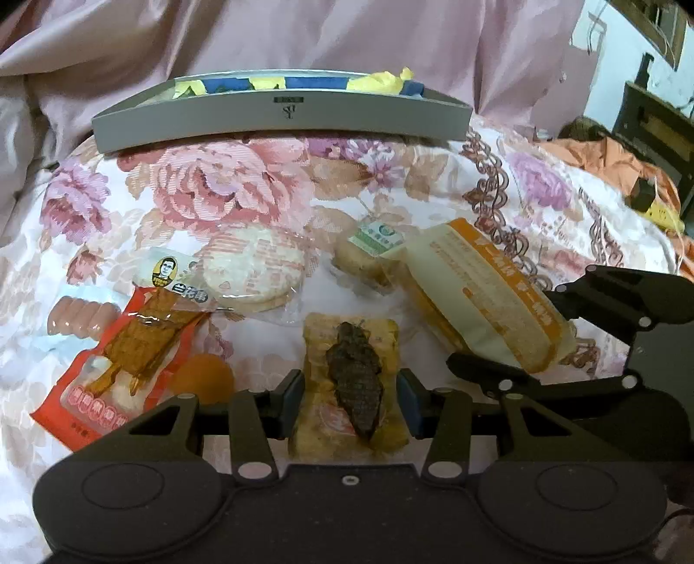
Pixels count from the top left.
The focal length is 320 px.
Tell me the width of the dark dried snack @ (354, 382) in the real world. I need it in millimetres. Close to 24 mm.
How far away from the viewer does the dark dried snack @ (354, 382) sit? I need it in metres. The depth is 0.15 m.
